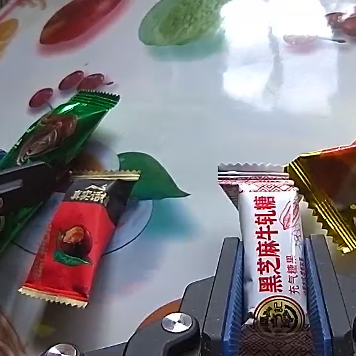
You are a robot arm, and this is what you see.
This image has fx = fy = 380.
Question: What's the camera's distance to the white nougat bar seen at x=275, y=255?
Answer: ~0.108 meters

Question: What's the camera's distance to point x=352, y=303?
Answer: ~0.080 meters

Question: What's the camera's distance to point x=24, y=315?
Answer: ~0.157 meters

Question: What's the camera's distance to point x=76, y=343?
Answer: ~0.141 meters

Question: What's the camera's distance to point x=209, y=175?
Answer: ~0.161 meters

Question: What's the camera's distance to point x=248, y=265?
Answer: ~0.108 meters

